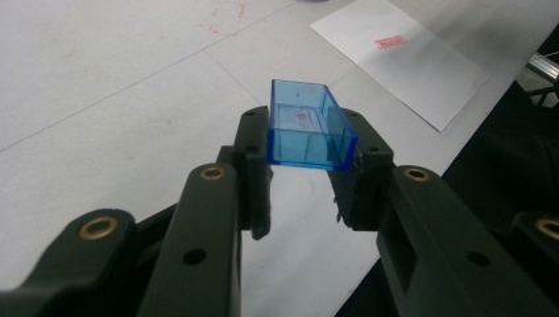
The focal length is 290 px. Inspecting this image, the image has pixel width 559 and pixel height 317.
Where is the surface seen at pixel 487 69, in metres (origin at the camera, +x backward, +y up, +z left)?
(-0.278, 0.087, -0.203)

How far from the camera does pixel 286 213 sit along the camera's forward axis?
0.585 ft

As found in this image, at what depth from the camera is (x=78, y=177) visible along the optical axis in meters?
0.168

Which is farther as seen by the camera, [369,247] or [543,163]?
[543,163]

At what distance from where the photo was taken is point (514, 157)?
0.230 meters

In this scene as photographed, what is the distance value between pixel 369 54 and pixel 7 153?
0.275 meters

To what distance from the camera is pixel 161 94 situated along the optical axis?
20.4cm

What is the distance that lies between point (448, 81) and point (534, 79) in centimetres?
134.4

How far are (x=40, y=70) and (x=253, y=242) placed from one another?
0.189 m

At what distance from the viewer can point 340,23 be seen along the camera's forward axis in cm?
27.4

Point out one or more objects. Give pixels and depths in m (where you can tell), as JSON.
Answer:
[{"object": "paper sheet", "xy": [401, 60], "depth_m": 0.263}, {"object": "blue cap", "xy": [310, 124]}]

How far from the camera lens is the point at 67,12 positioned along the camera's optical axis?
8.87 inches

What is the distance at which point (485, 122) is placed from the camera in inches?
9.67

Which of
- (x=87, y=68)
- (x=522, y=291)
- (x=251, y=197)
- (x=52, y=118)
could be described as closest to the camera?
(x=522, y=291)

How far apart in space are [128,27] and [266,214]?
8.72 inches

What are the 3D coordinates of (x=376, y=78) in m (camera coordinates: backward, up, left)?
(-0.247, 0.069, -0.084)

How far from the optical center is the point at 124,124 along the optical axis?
0.188 m

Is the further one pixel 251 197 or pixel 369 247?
pixel 369 247
